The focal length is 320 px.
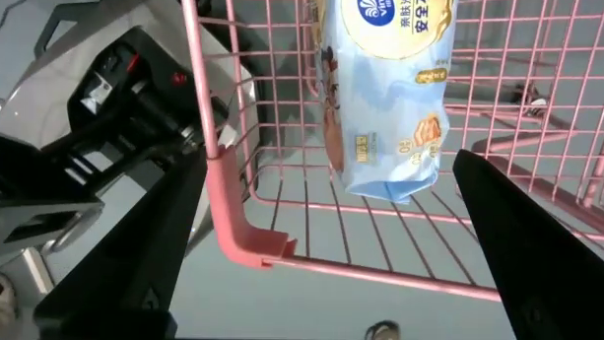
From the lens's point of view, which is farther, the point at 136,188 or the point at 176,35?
the point at 136,188

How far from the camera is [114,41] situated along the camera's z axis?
0.669 m

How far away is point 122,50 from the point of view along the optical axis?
68.8 cm

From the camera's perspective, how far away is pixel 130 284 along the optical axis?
0.068 meters

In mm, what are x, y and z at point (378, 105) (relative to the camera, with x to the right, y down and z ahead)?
(44, -37, 188)

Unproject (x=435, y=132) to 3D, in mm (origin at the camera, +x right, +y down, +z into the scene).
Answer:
(78, -22, 193)

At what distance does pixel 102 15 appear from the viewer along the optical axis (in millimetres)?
651

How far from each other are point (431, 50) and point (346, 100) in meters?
0.052

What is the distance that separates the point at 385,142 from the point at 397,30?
6.1cm

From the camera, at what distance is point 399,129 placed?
19.0 cm

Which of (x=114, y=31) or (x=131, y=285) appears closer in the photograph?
(x=131, y=285)

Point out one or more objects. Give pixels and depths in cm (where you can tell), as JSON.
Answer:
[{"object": "pack", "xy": [388, 94], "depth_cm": 18.5}, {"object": "pink wire cart", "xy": [226, 193]}]

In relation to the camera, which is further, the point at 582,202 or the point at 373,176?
the point at 582,202

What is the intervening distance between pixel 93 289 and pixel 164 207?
0.095 ft

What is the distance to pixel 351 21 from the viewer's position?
17.8 centimetres

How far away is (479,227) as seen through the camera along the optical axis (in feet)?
0.356

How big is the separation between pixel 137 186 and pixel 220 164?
2.822 ft

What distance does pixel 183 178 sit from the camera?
105mm
